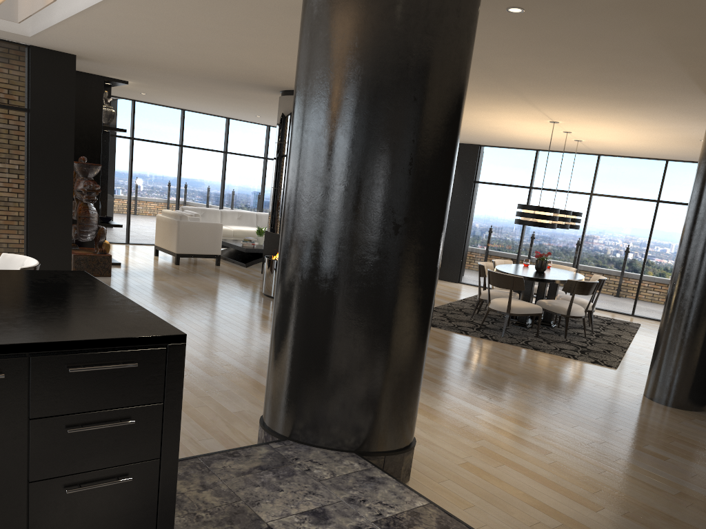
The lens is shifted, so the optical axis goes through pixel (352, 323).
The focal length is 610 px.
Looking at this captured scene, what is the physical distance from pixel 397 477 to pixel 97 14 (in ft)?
14.5

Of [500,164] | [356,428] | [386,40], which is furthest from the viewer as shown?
[500,164]

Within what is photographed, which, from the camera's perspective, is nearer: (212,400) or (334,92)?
(334,92)

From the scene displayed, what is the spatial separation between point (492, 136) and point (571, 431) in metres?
6.74

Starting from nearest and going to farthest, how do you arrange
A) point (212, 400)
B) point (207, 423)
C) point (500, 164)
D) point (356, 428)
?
point (356, 428), point (207, 423), point (212, 400), point (500, 164)

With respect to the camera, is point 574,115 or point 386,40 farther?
point 574,115

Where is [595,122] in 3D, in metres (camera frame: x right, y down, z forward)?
(2.94, -2.43, 7.39)

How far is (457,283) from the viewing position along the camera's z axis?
12.3 meters

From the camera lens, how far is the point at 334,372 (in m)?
3.20

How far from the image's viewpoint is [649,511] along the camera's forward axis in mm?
3516

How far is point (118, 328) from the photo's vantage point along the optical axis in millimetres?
1966

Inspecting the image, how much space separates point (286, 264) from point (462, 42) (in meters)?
1.40

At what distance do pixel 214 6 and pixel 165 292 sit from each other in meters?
4.31

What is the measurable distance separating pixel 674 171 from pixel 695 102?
534cm

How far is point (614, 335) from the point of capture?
8.75 metres

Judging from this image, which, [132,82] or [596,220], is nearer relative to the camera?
[132,82]

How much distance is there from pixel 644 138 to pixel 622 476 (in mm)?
5856

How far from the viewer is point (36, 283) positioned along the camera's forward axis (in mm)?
2483

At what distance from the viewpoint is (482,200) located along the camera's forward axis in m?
12.0

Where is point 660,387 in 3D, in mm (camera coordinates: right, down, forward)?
(2870, 604, 5674)

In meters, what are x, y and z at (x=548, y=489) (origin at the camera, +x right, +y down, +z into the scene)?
(1.17, 1.00, 3.64)

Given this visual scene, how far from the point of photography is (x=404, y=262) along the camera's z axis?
3091 millimetres

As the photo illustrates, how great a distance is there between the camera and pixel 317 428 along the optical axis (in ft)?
10.7
